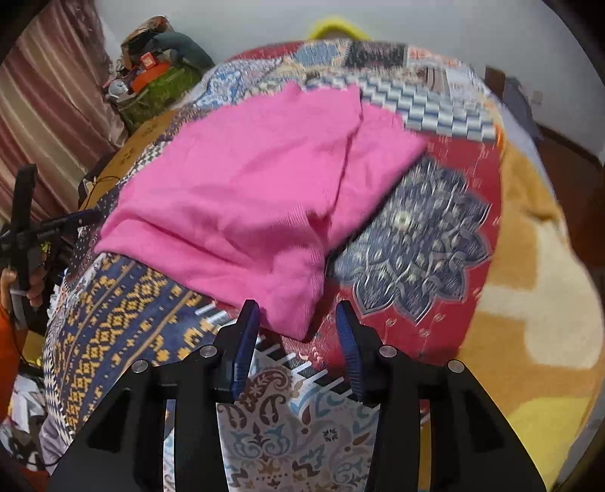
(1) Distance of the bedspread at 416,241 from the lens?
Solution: about 0.130 m
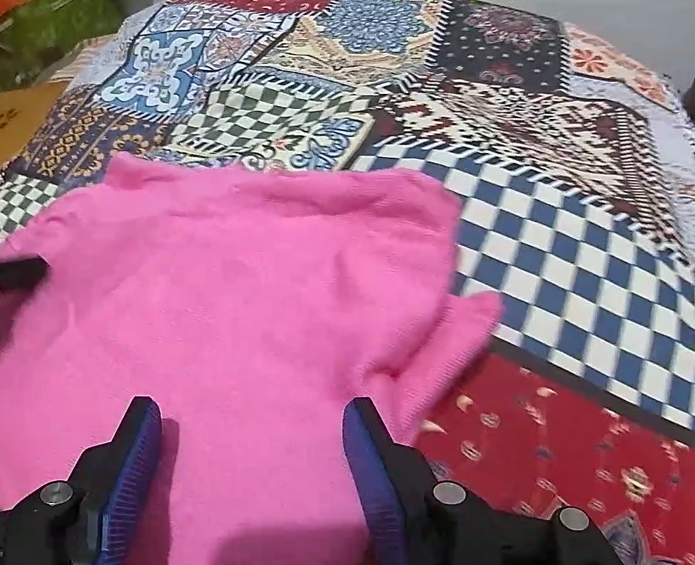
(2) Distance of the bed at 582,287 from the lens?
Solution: about 0.179 m
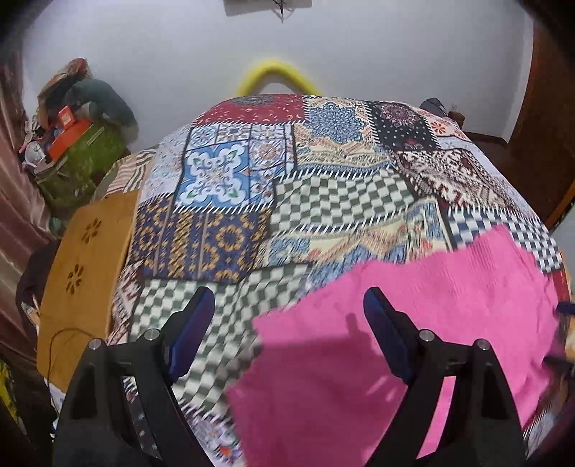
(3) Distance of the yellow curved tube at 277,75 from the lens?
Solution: about 0.970 m
